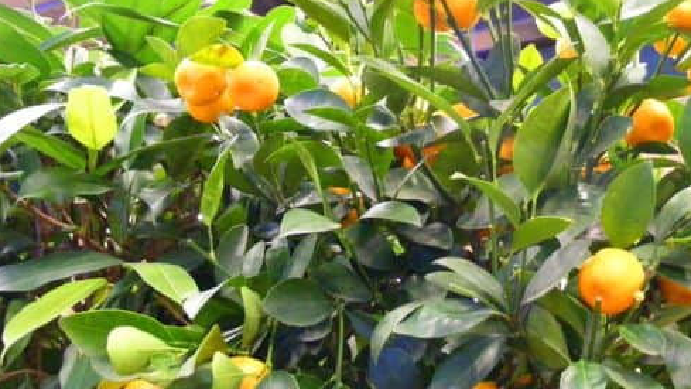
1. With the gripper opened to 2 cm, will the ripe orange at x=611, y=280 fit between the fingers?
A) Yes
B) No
B
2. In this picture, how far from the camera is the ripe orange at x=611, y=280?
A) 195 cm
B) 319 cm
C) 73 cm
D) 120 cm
C
